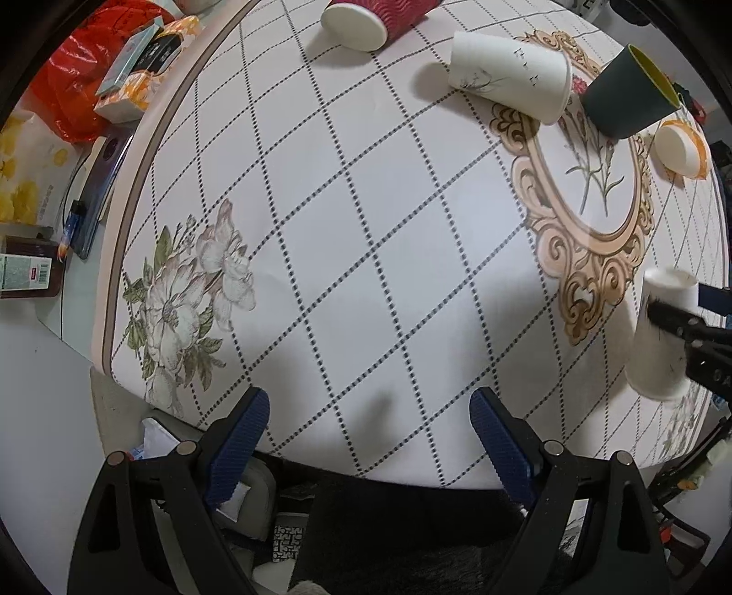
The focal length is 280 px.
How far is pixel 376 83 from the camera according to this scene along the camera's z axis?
0.181 m

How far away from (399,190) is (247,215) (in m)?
0.115

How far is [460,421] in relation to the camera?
7.57 inches

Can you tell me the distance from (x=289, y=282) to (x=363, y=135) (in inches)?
4.93

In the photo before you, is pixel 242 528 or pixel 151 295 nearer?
pixel 151 295

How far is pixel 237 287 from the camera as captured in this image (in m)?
0.194

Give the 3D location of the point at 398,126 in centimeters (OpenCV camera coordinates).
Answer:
(2.4, -14.3, 18.3)

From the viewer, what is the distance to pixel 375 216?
188mm

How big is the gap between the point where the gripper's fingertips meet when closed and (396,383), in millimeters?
68

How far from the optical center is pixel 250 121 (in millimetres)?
187

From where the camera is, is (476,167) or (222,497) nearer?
(222,497)

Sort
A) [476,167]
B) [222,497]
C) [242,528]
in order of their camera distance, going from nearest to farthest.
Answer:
1. [222,497]
2. [476,167]
3. [242,528]

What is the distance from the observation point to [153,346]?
20.0 cm

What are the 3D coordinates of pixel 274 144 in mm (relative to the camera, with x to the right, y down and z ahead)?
(-75, -132, 187)

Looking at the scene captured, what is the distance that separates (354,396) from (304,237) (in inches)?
4.67

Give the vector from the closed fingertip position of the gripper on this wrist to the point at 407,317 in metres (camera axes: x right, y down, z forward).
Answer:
(0.027, -0.030, 0.060)

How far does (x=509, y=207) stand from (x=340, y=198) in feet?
0.417

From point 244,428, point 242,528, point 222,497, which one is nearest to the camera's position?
point 222,497

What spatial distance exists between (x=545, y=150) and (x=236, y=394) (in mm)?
330

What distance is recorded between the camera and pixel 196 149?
0.622 feet

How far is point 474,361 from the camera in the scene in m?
0.190

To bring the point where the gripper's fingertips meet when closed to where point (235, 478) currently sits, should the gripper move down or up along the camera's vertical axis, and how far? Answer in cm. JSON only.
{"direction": "down", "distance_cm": 2.2}

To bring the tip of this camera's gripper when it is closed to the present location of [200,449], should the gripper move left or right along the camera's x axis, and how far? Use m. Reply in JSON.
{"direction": "left", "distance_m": 0.052}

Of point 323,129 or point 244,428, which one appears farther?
point 323,129

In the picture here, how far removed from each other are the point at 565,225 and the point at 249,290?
0.841 feet

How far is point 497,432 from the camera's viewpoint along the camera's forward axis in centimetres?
8.3

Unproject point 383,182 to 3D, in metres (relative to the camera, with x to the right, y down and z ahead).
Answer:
(0.011, -0.092, 0.186)
